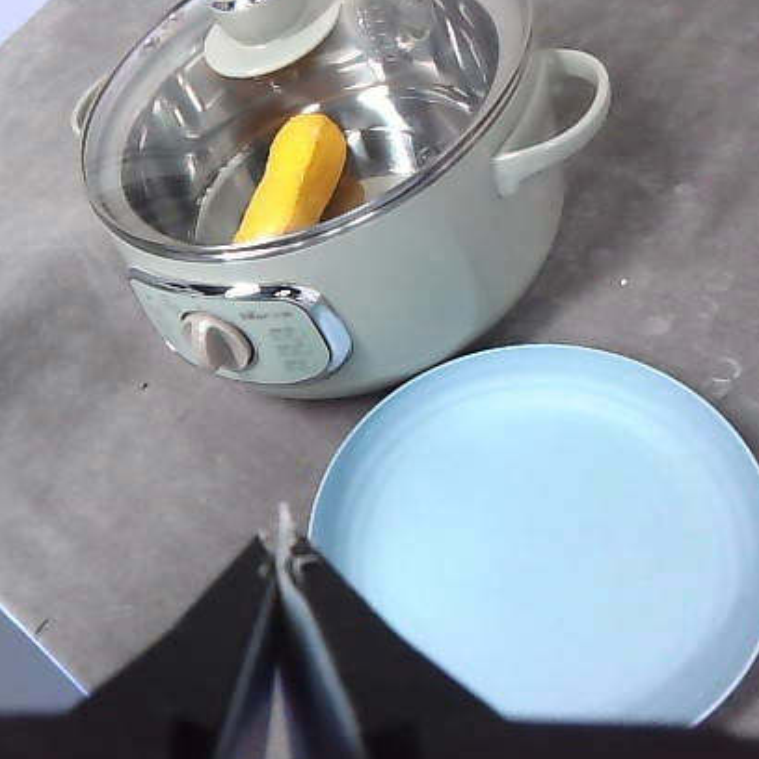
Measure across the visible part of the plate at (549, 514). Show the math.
Physical size: about 19.2 cm
Opposite edges: (395, 390), (743, 672)
Size in pixels = sqrt((743 - 395)^2 + (672 - 390)^2) = 448 px
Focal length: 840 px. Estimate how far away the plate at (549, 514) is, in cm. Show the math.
Depth = focal length * physical size / size in pixels = 840 * 19.2 / 448 = 36.0 cm
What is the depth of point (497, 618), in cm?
37.1
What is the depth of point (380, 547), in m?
0.409
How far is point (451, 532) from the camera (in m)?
0.400
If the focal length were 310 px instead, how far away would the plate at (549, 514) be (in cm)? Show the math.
Depth = focal length * physical size / size in pixels = 310 * 19.2 / 448 = 13.3 cm
